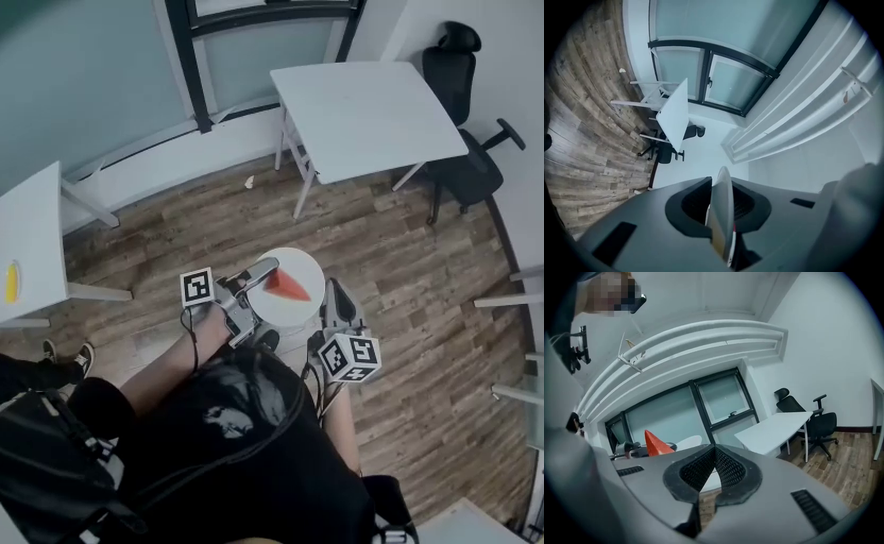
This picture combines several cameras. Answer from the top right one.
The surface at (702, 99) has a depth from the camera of 1.28 m.
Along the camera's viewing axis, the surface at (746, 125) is 1.35 m out.
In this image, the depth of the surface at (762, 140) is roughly 1.15 m.
